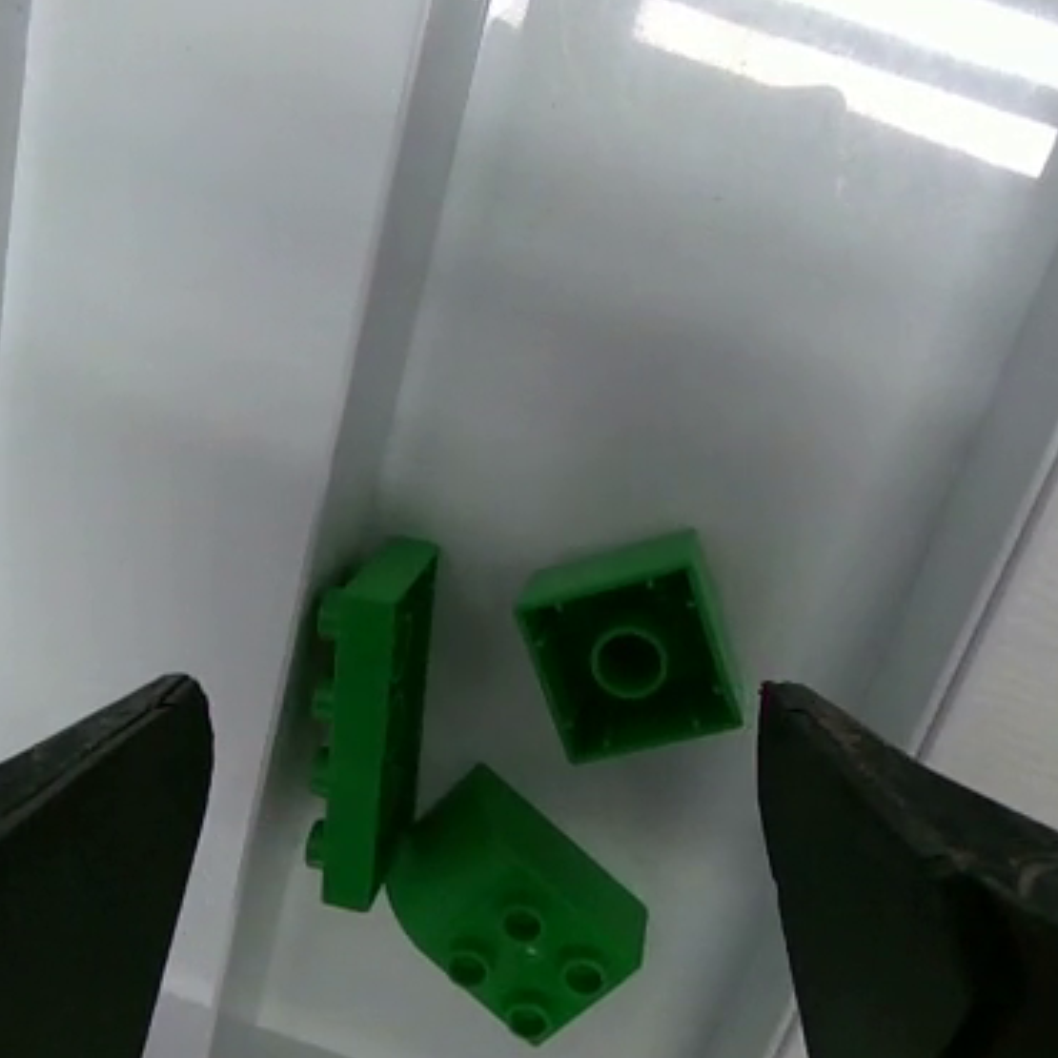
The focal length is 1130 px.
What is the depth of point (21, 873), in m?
0.10
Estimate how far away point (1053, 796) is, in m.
0.21
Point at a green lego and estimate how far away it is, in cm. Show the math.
Pixel: (619, 624)
Edge pixels: (601, 556), (654, 743)
Apparent size = sqrt((654 - 601)^2 + (743 - 556)^2) = 194 px
Physical size: about 3.4 cm
Distance from the camera = focal length * physical size / apparent size = 1130 * 3.4 / 194 = 19.8 cm
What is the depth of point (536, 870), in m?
0.22
